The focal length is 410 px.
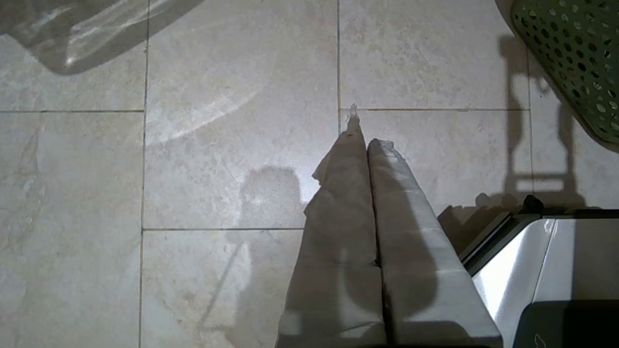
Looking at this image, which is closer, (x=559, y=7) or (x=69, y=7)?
(x=559, y=7)

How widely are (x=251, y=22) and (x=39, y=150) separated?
42.4 cm

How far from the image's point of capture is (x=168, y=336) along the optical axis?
677mm

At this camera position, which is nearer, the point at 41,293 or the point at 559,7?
the point at 559,7

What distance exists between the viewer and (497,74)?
68.5 centimetres

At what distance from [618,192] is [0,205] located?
3.460ft

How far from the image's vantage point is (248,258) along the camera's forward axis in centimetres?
68.1

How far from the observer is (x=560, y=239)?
42.3 centimetres

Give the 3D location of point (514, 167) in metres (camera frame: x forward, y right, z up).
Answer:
(0.675, 0.350, 0.011)

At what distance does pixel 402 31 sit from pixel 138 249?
58.4cm

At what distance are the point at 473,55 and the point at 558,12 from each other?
19.1 cm

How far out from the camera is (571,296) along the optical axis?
1.385 ft

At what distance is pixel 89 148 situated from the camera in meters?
0.70

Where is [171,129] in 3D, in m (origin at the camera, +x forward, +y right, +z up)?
(0.698, -0.236, 0.077)

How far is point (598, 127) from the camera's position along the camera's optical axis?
58.2 cm

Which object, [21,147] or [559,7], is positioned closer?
[559,7]

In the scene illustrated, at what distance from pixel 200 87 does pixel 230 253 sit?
288 mm

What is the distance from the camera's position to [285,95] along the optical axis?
696 millimetres

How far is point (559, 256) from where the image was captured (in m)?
0.42

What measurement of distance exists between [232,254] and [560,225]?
48.3 cm

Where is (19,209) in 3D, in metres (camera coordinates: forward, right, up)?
(0.700, -0.489, -0.059)
